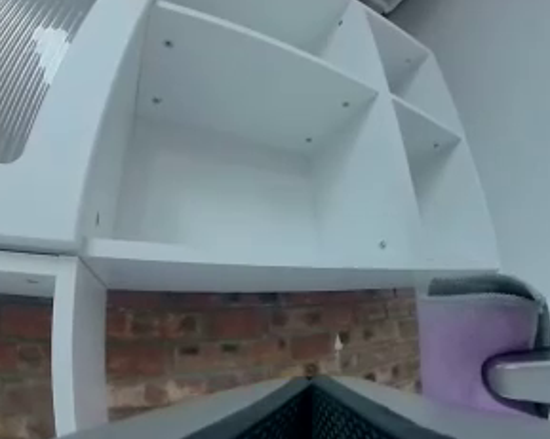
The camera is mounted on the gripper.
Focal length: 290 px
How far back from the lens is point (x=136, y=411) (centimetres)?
41.8
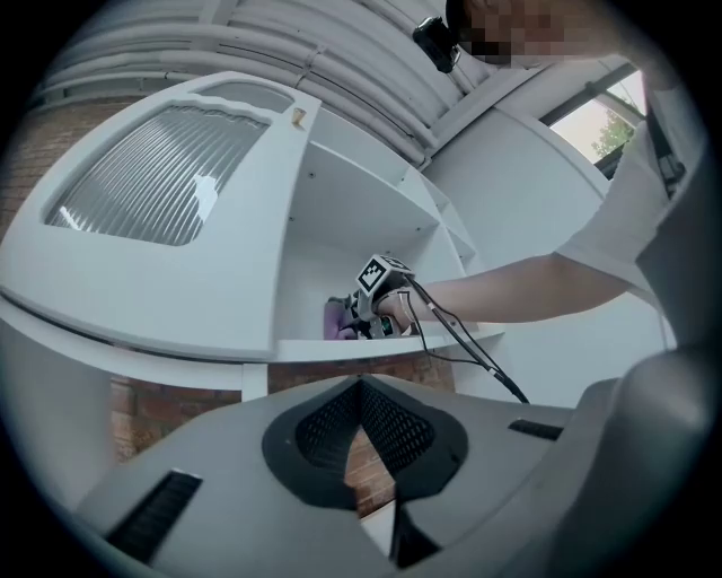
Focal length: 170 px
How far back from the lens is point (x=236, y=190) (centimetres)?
10.9
